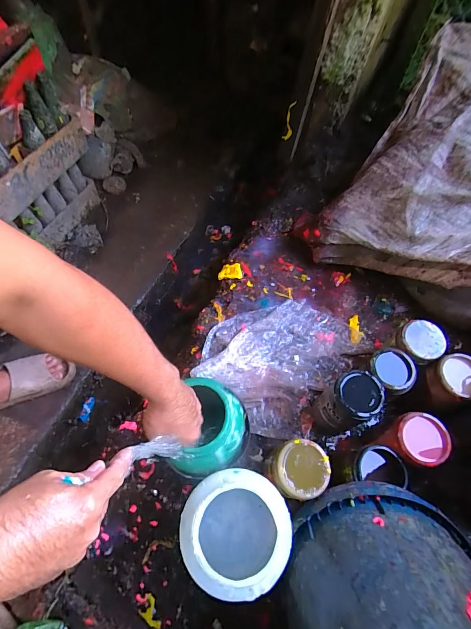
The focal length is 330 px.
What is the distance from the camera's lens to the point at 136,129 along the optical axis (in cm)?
150.0

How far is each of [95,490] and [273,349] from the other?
572mm

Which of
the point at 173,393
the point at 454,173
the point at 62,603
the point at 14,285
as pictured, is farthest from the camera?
the point at 454,173

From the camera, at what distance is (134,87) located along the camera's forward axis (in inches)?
55.78

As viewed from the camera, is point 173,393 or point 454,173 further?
point 454,173

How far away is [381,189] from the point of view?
2.704 feet

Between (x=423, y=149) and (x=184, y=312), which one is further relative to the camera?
(x=184, y=312)

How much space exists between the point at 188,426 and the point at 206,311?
43.3cm

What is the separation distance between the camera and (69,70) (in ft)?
4.164

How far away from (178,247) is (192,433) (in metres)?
0.914

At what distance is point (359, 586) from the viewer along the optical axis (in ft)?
1.268

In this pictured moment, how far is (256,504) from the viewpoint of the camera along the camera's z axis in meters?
0.647

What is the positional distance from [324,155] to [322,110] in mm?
133

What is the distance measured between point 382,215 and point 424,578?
0.714m

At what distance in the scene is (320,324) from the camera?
867 millimetres

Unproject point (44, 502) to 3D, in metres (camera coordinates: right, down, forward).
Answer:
(-0.164, 0.161, 0.281)

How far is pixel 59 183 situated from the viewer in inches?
45.95

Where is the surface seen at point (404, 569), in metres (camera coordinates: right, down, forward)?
(0.201, 0.303, 0.390)

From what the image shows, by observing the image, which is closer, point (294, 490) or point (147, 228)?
point (294, 490)

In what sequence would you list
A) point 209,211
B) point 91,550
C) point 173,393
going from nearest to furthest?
point 173,393, point 91,550, point 209,211

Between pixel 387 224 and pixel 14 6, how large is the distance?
4.913 ft

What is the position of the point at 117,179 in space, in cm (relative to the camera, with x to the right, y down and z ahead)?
(-52.8, -60.2, 146.4)

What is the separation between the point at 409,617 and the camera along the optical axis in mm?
335
